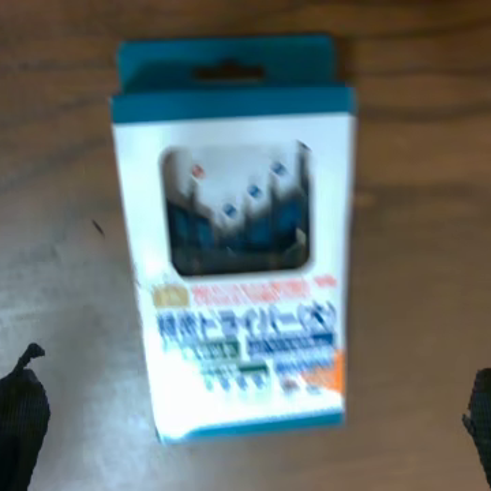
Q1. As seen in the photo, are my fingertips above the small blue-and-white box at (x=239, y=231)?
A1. no

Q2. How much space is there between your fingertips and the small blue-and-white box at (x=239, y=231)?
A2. 2.8 in

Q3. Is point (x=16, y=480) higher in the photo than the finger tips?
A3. no

